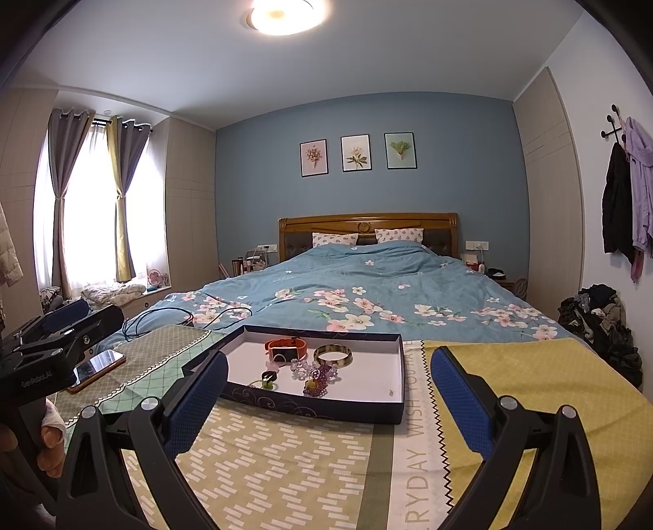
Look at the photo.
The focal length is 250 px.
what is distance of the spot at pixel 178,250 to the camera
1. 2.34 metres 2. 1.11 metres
1
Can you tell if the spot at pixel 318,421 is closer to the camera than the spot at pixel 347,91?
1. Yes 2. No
1
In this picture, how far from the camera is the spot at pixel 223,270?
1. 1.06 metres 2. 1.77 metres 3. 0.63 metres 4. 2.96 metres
4
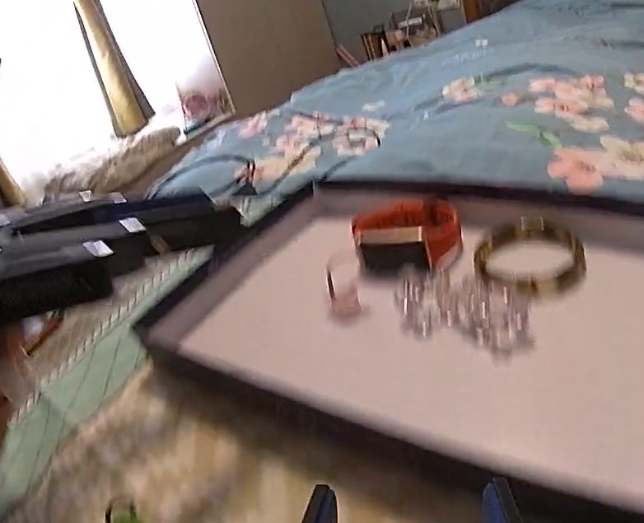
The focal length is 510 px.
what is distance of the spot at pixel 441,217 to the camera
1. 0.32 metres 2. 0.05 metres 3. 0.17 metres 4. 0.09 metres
1
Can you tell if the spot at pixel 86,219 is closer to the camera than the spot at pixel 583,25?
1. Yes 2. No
1
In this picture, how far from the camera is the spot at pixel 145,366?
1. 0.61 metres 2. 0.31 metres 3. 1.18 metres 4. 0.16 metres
2
